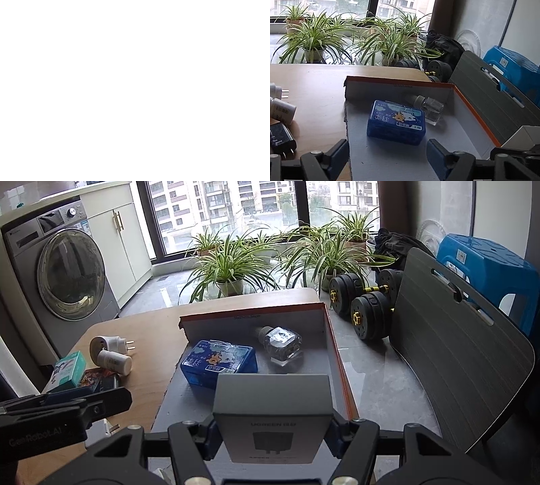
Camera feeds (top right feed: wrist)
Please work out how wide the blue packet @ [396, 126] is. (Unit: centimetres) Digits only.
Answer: 8.6
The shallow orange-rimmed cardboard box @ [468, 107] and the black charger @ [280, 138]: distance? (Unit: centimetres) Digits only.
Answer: 32.1
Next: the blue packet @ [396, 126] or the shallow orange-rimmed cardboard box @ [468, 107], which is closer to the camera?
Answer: blue packet
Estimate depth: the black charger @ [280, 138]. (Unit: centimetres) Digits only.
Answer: 23.2
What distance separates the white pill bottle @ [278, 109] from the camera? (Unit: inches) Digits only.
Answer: 10.1
